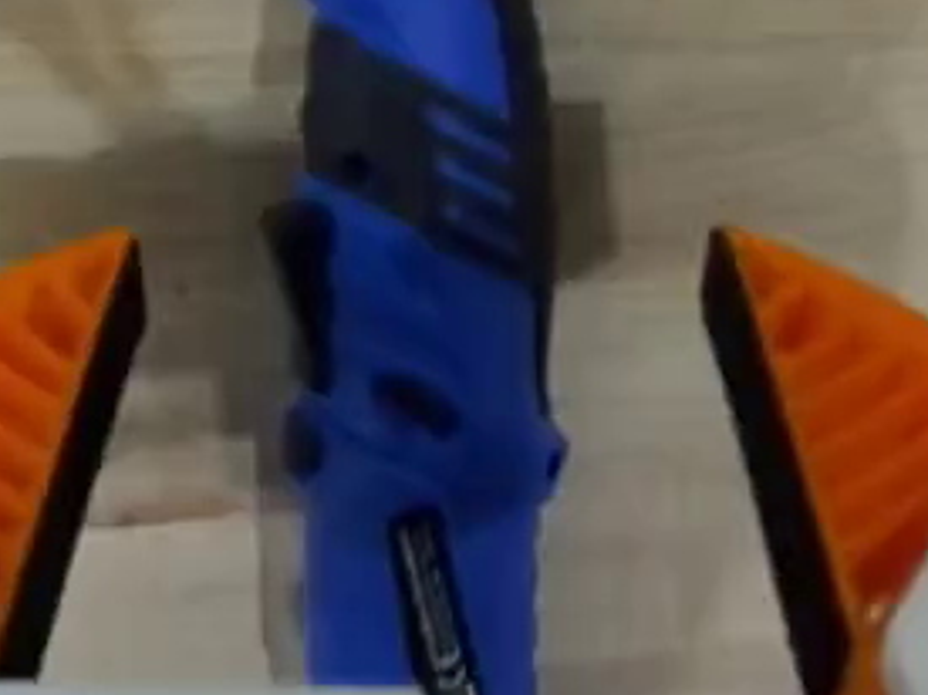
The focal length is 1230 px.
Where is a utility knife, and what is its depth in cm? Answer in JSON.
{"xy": [420, 443], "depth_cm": 22.3}
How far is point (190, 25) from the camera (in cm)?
24.0
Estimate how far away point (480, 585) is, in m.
0.23
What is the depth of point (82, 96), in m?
0.24
